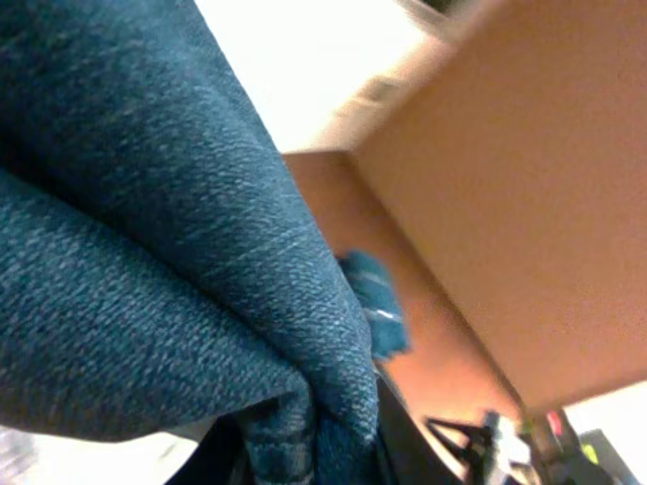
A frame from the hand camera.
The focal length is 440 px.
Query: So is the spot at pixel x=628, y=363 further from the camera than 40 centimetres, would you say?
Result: yes
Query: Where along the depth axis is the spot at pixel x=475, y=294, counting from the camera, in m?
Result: That's 1.101 metres.
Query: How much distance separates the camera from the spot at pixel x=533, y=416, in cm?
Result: Looks like 107.5 centimetres.
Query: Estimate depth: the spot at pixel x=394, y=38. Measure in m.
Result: Around 0.826 metres.
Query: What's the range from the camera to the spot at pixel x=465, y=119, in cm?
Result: The depth is 100.9 centimetres.
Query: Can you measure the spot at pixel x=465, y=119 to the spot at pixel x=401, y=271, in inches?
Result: About 15.0 inches, straight-line.
